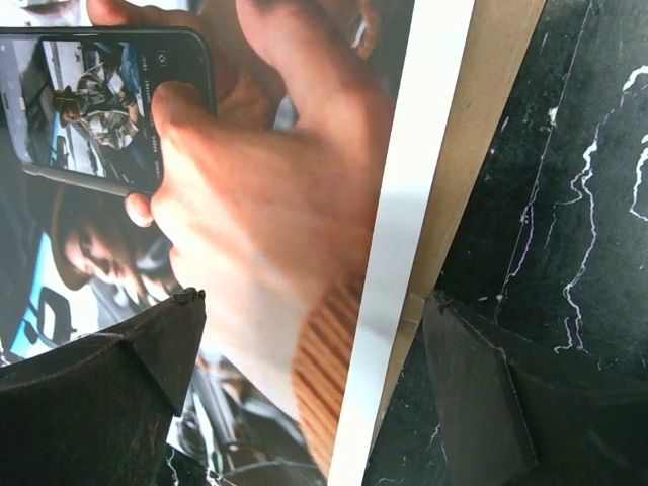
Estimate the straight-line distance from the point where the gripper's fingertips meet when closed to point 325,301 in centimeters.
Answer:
2.6

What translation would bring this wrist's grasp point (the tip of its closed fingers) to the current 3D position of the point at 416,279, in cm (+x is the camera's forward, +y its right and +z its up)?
(0.3, 3.7, 0.6)

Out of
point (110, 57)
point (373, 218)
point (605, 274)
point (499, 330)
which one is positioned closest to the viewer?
point (499, 330)

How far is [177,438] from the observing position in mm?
272

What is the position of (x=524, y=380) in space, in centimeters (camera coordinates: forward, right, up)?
(7.2, 3.4, -2.3)

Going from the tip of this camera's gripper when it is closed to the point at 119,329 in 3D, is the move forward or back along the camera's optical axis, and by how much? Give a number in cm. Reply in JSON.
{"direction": "back", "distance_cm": 4.5}

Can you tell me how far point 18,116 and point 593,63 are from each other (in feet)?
0.833

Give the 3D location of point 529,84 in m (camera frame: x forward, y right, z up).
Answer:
(0.119, 0.056, 0.043)

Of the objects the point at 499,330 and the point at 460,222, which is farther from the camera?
the point at 460,222

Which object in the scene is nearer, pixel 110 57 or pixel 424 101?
pixel 424 101

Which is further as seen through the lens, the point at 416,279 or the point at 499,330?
the point at 416,279

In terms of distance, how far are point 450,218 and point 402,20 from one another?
0.197 ft

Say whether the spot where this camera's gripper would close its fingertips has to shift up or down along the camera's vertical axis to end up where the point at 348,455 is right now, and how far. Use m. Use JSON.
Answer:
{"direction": "down", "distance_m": 0.079}

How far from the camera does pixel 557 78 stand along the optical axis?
4.52 inches

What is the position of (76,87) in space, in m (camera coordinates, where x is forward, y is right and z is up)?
(0.198, -0.111, 0.070)

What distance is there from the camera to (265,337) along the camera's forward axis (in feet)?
0.651

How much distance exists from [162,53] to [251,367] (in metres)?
0.142

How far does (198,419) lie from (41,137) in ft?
0.568

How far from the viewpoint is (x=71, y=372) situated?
0.077m

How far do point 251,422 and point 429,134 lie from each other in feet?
0.572

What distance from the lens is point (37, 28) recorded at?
196 millimetres

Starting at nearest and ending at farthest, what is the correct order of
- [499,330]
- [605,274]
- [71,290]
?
[499,330]
[605,274]
[71,290]

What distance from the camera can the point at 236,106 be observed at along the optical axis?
16.1cm

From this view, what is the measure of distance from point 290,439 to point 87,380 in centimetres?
16.1

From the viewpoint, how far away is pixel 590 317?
5.23 inches

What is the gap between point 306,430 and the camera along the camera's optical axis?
0.690 ft

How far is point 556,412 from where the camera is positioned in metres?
0.061
